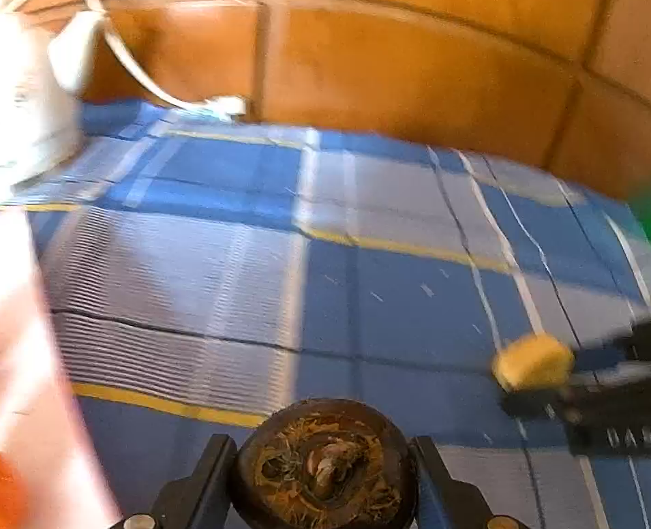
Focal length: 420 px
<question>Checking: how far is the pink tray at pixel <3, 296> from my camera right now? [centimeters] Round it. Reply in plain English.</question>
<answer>The distance between the lens and the pink tray at pixel <3, 296> is 21 centimeters.</answer>
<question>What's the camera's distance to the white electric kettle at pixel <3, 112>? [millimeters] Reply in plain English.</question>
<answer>From where the picture was taken, the white electric kettle at pixel <3, 112> is about 264 millimeters away.</answer>
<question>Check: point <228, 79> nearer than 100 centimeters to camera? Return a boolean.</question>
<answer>True</answer>
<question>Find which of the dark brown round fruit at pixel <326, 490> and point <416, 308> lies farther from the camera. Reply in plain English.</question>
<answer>Checking the dark brown round fruit at pixel <326, 490> against point <416, 308>, the farther from the camera turns out to be point <416, 308>.</answer>
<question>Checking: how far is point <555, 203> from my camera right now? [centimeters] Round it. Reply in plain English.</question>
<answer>Point <555, 203> appears at a camera distance of 44 centimeters.</answer>
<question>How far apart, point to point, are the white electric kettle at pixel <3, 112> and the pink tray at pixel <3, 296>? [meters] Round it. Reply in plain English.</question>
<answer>A straight line from the white electric kettle at pixel <3, 112> to the pink tray at pixel <3, 296> would be 0.18 meters long.</answer>
